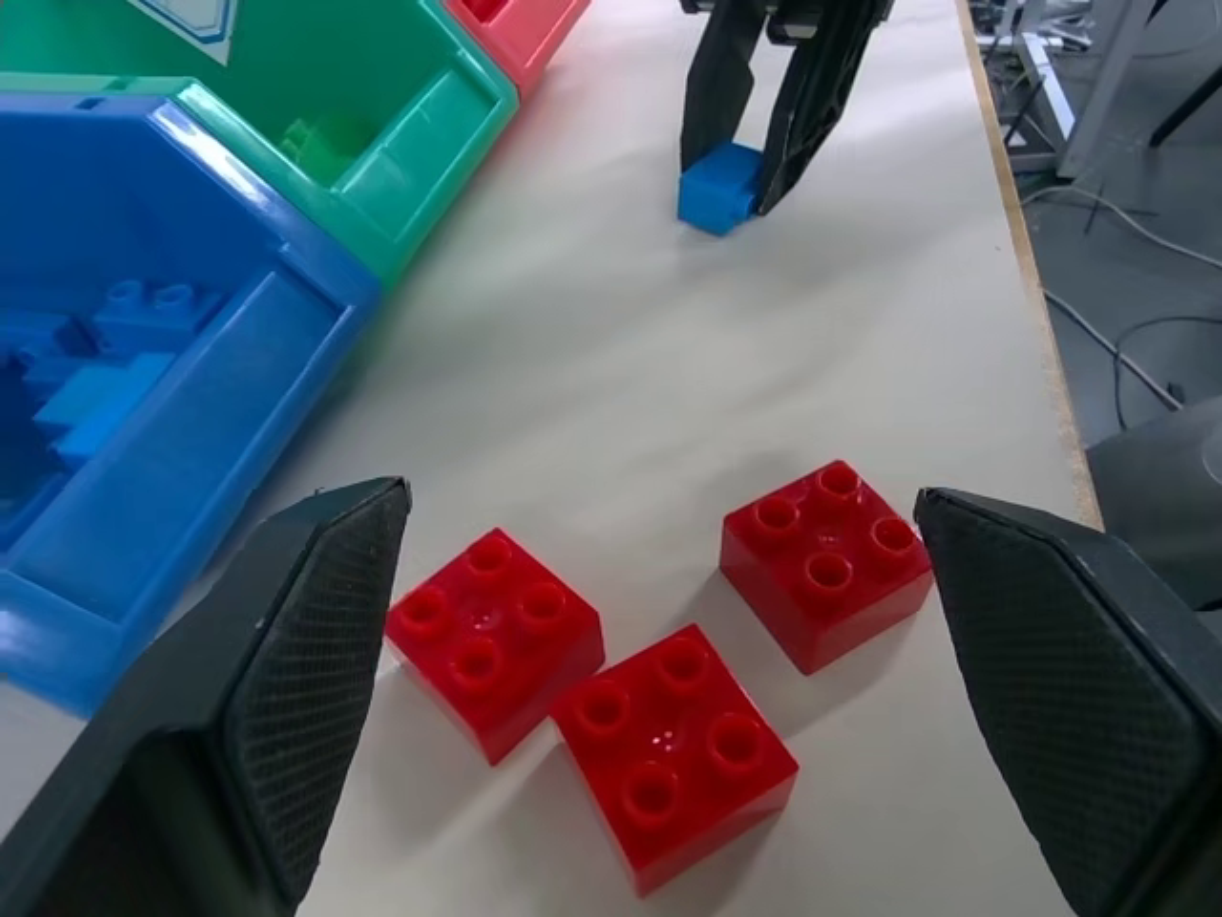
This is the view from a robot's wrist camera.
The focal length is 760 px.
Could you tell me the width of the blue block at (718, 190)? Looks like 2.6 cm.
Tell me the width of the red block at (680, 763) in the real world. Around 3.0 cm, I'd say.
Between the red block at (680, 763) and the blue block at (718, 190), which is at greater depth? I'd go with the blue block.
